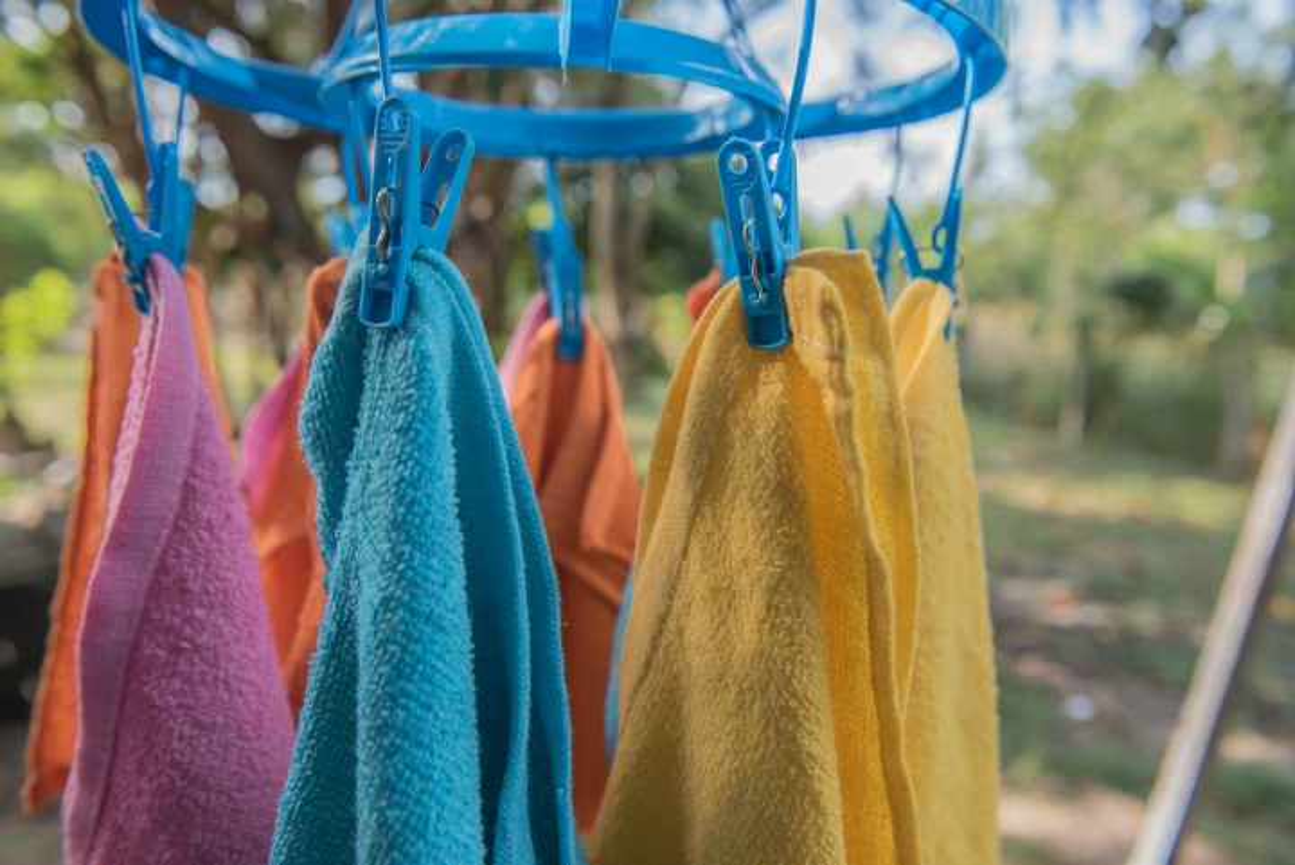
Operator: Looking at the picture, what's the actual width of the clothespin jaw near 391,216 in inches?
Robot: 0.5 inches
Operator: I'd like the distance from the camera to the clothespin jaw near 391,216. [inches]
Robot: 9.7 inches
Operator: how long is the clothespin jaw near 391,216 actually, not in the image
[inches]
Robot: 2.2 inches
